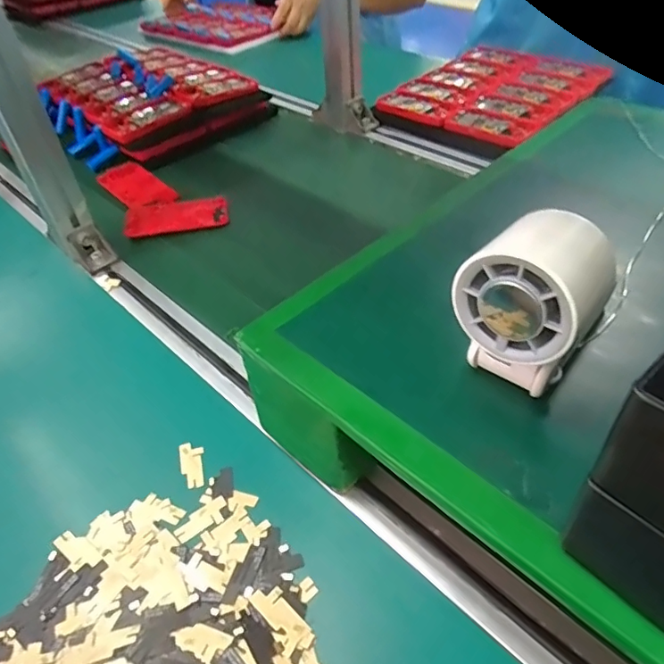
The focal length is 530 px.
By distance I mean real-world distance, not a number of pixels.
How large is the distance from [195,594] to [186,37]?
3.766 ft

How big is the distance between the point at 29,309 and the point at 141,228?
0.608ft

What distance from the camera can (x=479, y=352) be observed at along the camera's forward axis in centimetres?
30.3

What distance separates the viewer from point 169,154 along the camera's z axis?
76.3cm

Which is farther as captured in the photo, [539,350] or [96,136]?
[96,136]

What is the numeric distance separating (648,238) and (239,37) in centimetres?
99.8

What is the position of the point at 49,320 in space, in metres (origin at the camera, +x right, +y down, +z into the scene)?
(-0.382, -0.015, 0.717)

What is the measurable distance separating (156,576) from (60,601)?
61mm

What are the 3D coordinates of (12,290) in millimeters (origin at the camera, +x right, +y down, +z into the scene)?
(-374, -49, 621)

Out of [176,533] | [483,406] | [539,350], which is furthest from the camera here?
[176,533]

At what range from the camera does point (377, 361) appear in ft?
1.091

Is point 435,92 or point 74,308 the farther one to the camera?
point 435,92

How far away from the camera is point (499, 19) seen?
944 millimetres

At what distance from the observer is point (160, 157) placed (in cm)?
75.6

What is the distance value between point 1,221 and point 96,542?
1.711ft

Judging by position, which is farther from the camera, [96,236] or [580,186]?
[96,236]

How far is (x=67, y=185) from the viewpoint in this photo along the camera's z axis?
544 mm

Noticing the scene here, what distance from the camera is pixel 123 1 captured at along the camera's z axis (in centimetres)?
142.5

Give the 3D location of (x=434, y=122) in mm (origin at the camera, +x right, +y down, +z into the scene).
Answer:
(147, -301, 763)

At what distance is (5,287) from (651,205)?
0.658m

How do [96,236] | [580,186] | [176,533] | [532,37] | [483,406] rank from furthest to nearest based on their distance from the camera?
[532,37], [96,236], [580,186], [176,533], [483,406]

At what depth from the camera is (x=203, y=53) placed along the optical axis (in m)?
1.122

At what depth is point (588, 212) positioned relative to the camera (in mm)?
413
